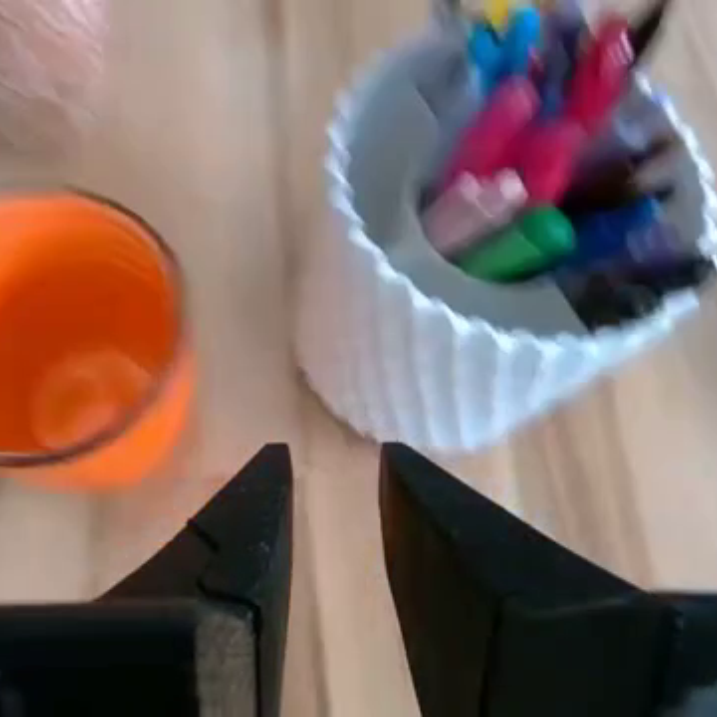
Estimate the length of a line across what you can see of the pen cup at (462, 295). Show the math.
Actual size ~ 10.8 cm
Edge pixels: (331, 150), (558, 401)
Size in the image = sqrt((558 - 331)**2 + (401 - 150)**2) = 338 px
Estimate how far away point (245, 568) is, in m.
0.064
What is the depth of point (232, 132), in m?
0.339
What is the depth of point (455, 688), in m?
0.073
